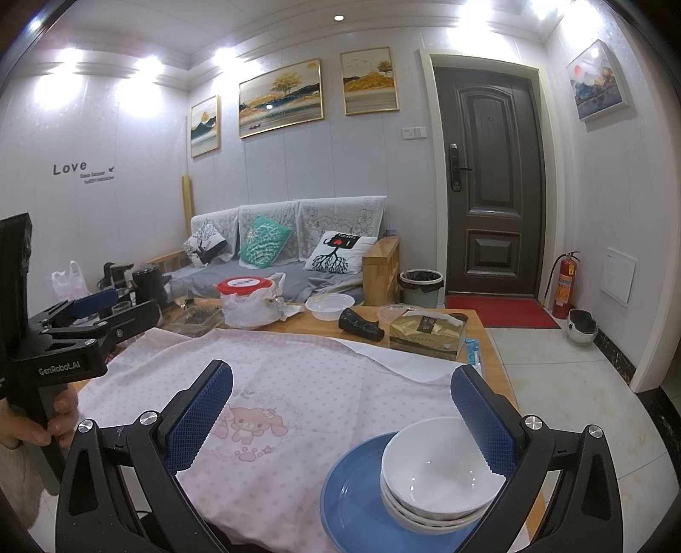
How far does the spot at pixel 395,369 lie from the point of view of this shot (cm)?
That's 43.6 centimeters.
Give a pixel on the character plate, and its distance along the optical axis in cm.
No character plate in view, so I can't say.
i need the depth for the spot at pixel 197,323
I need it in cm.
Roughly 63.7 centimeters.
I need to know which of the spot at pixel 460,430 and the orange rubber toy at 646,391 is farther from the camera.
I can't spot any orange rubber toy.
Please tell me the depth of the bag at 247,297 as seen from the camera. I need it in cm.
The camera is 61.5 centimeters from the bag at 247,297.
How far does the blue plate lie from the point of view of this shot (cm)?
Roughly 19.2 centimeters.
